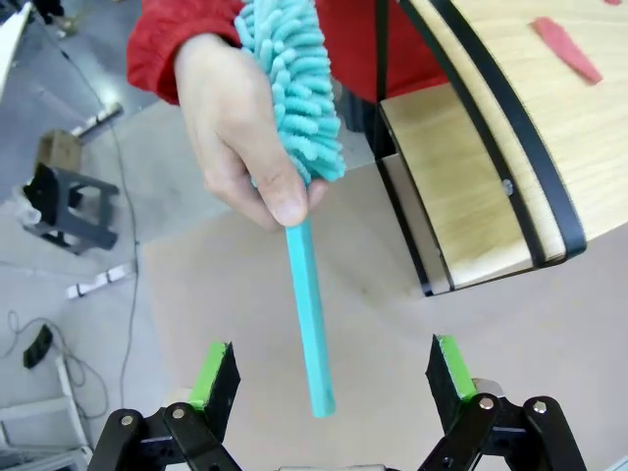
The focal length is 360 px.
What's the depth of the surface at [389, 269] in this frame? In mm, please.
About 466mm
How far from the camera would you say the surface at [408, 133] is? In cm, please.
About 32.9cm
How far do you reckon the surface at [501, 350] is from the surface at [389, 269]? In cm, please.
About 19.3cm
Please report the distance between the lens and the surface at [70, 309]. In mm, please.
About 1538mm
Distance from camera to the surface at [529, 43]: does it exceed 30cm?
No
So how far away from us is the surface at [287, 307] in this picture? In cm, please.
About 47.6cm
